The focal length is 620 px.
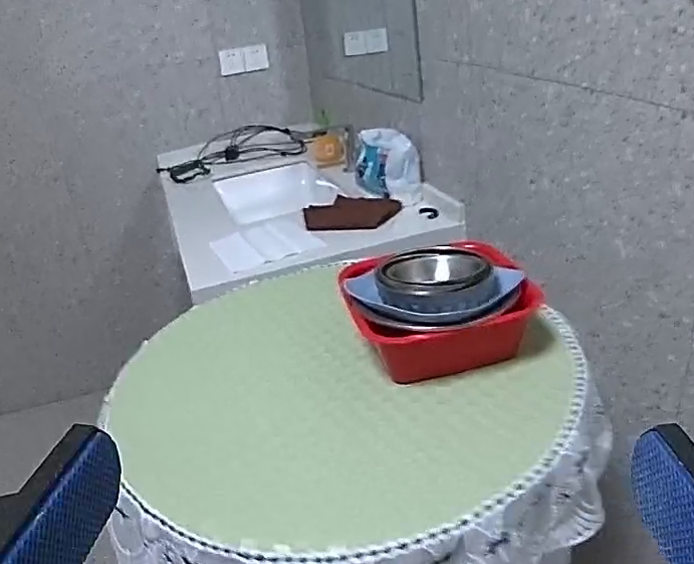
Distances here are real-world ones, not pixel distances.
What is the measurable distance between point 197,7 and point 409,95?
36.93 inches

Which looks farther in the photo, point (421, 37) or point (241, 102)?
point (241, 102)

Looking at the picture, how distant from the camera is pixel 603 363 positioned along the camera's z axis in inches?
38.98

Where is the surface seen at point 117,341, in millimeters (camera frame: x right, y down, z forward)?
(-890, 234, 2284)

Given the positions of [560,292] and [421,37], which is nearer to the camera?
[560,292]

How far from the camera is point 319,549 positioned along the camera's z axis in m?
0.527

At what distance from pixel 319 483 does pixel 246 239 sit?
0.866m

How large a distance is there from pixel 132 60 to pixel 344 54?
0.735 meters

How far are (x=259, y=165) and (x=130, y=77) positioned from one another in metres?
0.553

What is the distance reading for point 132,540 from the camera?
0.660 m

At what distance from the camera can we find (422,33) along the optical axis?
50.76 inches

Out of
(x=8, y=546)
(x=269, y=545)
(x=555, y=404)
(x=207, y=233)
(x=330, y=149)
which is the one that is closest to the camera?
(x=8, y=546)

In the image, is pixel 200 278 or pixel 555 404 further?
pixel 200 278

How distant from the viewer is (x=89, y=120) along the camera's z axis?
6.334 ft

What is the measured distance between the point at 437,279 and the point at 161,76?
5.147ft

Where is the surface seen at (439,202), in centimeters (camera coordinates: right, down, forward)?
(21.0, -18.0, 139.7)

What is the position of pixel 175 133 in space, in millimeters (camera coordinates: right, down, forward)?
(-601, -511, 2060)

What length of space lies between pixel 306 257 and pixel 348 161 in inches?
25.23

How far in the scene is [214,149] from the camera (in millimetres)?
2073

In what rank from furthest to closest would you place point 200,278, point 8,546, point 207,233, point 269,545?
point 207,233 → point 200,278 → point 269,545 → point 8,546

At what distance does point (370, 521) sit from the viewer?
1.817 feet

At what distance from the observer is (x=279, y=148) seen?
2080 millimetres

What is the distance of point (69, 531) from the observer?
0.319 ft
